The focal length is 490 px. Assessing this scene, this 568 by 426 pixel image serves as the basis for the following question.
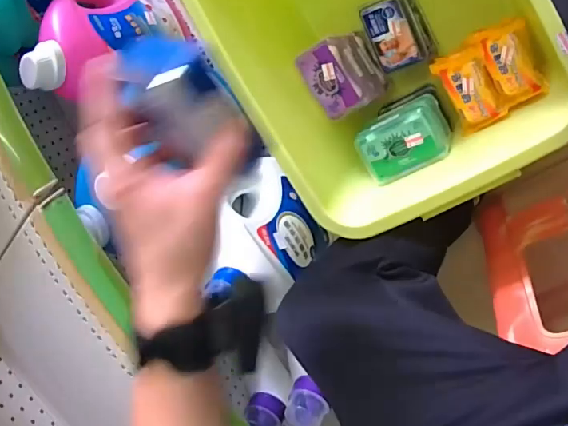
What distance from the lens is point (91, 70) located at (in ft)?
1.020

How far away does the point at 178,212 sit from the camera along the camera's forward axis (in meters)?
0.290

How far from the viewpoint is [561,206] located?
2.154ft

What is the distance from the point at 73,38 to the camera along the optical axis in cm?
55.3

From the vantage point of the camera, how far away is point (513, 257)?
2.173 ft

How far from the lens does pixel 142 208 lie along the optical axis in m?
0.294

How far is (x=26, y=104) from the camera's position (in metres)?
0.579

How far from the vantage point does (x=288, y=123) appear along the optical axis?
0.735 meters
